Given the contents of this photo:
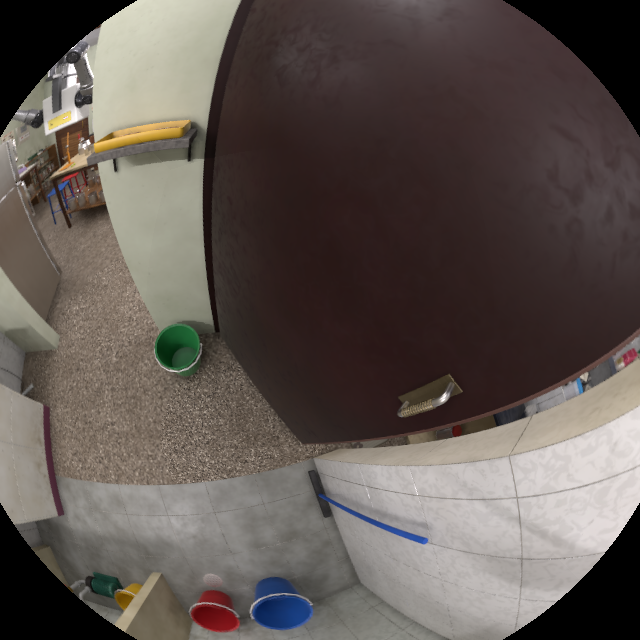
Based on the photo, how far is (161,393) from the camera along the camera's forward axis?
1.072 meters

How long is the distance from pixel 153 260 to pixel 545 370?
1189 millimetres

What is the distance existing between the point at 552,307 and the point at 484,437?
1.388 ft

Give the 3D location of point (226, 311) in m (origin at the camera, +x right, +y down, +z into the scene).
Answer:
(-0.448, -0.041, 1.000)

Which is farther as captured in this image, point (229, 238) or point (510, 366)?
point (229, 238)

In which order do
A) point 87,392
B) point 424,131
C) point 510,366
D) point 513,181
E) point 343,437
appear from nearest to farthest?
point 513,181, point 424,131, point 510,366, point 343,437, point 87,392

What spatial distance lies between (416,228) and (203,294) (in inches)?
42.91

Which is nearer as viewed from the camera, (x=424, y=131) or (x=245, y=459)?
(x=424, y=131)

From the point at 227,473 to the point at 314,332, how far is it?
1096 mm

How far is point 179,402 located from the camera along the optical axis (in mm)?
1092

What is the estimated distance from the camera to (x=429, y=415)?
0.356 metres

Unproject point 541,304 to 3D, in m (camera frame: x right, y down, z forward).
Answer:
(0.242, -0.017, 0.156)

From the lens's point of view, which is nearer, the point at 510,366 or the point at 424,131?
the point at 424,131

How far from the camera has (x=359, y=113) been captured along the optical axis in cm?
19.6

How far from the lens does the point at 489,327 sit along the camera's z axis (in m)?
0.218

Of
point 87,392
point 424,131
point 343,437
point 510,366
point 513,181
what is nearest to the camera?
point 513,181

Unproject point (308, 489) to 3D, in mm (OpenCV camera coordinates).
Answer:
(-69, 1020, 1065)

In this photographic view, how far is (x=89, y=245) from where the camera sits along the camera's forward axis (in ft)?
4.263

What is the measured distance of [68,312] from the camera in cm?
96.9

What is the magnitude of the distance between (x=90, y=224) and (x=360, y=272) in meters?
3.113

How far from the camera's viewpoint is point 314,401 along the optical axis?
71.0 cm

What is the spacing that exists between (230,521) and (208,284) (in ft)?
4.362

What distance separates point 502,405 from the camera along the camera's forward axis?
233mm
